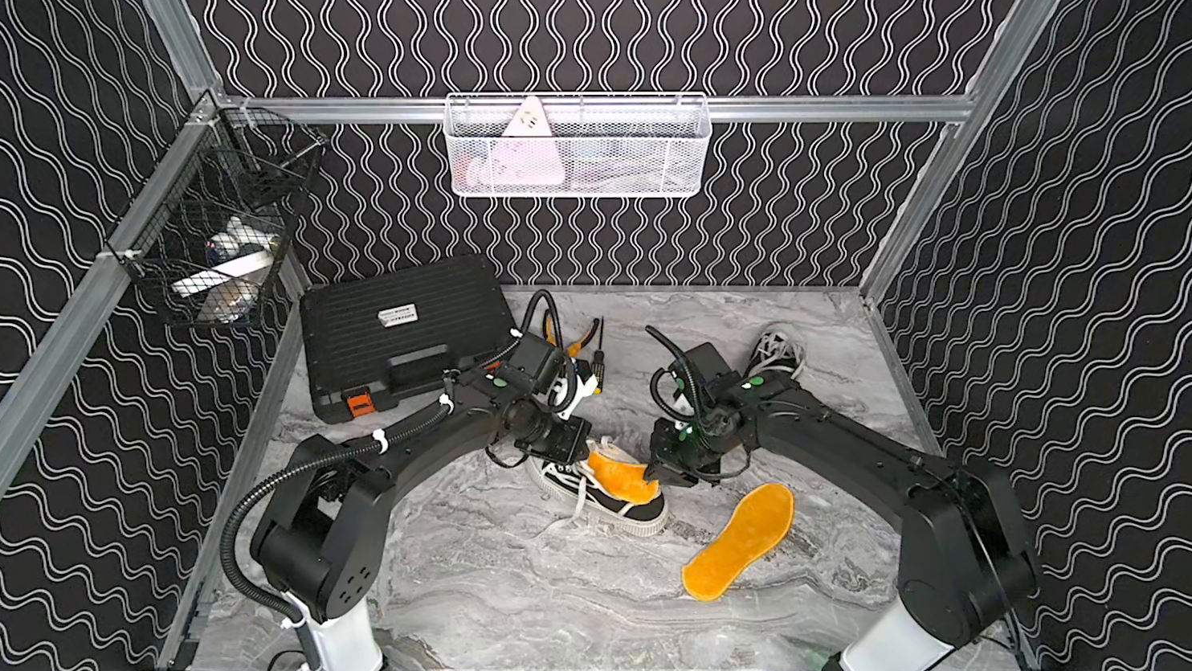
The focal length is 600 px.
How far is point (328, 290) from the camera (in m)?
1.152
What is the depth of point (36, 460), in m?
0.631
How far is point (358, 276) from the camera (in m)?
1.249
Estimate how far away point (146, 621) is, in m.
0.811
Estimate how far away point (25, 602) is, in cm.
61.7
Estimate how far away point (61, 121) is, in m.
0.661
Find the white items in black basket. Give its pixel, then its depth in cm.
(227, 292), 83.9 cm
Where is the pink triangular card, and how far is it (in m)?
(513, 163), 0.896 m
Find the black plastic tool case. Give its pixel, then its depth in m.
(368, 341), 1.057 m
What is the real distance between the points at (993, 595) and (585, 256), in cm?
89.4
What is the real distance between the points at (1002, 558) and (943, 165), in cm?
78.1
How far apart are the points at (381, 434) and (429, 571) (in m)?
0.432
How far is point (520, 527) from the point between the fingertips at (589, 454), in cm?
15.8
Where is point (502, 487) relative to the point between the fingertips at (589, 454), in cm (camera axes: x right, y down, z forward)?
-13.5, 6.5, 7.3
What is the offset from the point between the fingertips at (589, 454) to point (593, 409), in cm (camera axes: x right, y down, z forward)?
1.7, -5.1, 16.0
